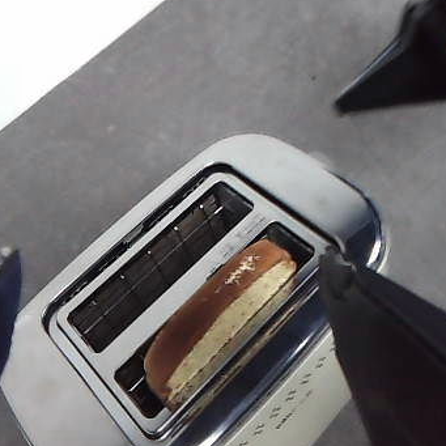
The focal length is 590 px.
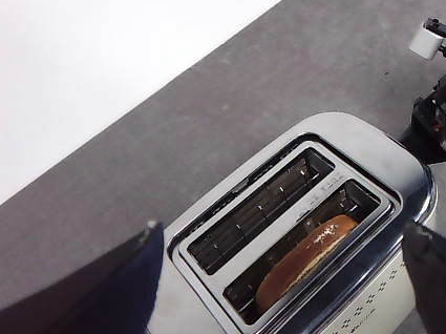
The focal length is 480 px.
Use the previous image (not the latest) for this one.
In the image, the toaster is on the left.
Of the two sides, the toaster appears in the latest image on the right.
